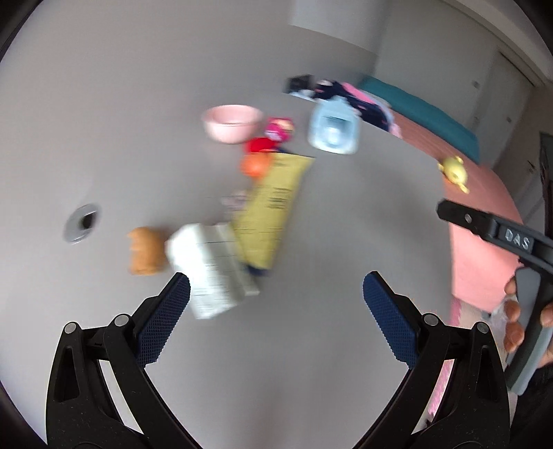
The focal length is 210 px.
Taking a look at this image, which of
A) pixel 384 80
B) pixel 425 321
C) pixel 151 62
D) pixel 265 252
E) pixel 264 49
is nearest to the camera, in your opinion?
pixel 425 321

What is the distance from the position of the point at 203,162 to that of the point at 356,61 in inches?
57.51

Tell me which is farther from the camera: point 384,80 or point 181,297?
point 384,80

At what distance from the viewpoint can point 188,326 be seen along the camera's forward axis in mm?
149

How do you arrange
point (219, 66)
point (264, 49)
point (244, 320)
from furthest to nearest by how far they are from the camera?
point (264, 49)
point (219, 66)
point (244, 320)

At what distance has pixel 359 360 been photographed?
0.482 feet

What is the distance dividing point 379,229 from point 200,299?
0.21 metres

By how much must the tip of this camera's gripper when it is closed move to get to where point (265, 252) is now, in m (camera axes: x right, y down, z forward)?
(-0.010, -0.007, 0.059)

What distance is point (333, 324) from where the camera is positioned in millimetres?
167

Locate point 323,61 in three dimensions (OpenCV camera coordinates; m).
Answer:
(0.187, -0.648, 0.678)

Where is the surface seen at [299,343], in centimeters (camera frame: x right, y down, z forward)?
(1.8, 10.1, 15.5)

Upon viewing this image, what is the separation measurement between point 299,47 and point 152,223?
2.067ft

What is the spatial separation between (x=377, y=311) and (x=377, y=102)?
1284 mm

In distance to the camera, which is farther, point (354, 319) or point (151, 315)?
point (354, 319)

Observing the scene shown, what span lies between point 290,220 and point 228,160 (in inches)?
5.25

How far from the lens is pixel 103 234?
18.8 centimetres

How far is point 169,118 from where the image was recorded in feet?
1.06

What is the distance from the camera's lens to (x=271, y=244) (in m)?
0.19

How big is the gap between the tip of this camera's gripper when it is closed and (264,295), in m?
0.06

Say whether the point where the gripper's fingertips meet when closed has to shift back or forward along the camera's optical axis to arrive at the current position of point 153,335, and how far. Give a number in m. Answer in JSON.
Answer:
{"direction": "back", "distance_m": 0.066}

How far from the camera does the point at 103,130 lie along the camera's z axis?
0.848ft

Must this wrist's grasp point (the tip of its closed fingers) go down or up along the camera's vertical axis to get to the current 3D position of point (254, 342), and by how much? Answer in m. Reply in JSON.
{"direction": "down", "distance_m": 0.062}

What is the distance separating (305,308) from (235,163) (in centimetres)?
21.1

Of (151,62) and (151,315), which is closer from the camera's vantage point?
(151,315)

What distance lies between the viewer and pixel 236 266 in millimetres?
175

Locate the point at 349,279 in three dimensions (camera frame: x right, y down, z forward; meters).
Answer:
(0.071, 0.058, 0.198)

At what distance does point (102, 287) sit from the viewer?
0.15 m
